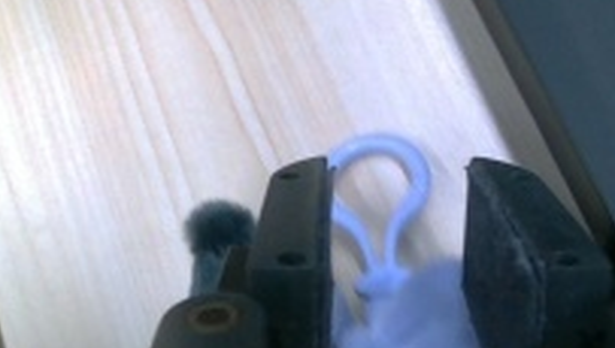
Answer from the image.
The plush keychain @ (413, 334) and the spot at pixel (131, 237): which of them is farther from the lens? spot at pixel (131, 237)
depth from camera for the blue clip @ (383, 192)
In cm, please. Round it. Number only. 16
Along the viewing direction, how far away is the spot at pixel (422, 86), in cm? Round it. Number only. 16
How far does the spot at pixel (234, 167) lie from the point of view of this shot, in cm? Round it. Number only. 17
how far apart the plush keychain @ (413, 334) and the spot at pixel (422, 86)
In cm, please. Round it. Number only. 6
